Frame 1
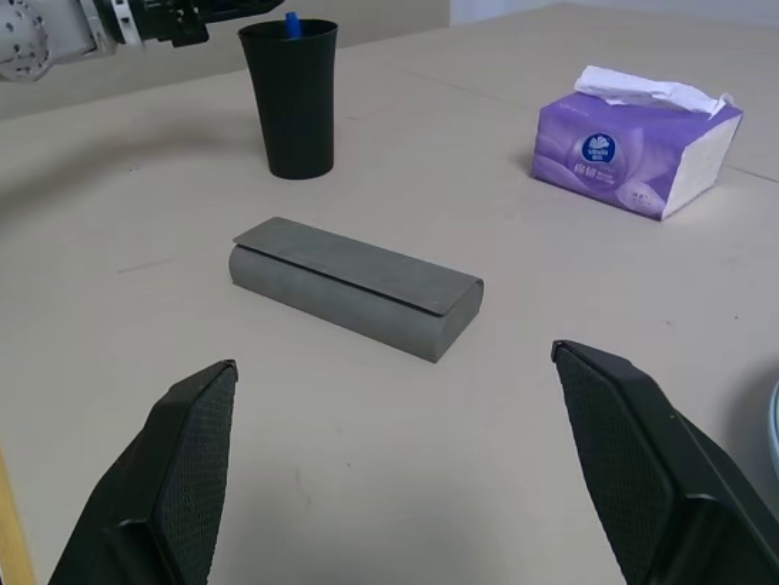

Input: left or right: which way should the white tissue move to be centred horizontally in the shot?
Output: Left
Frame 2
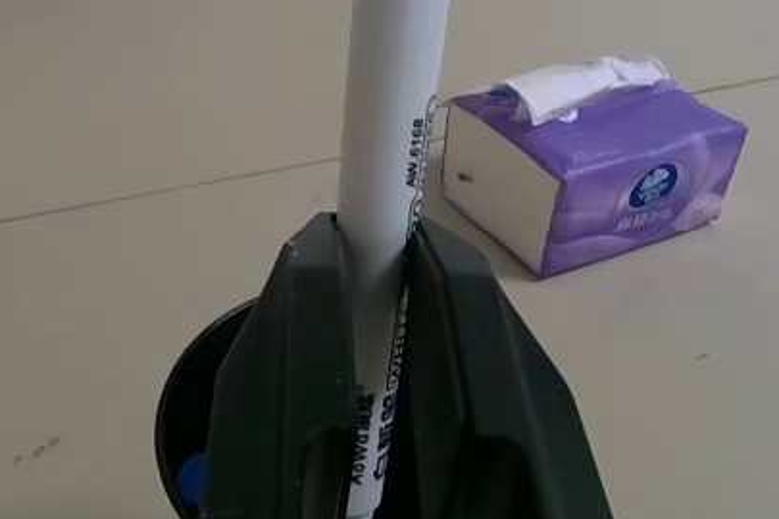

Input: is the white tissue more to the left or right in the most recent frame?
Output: Right
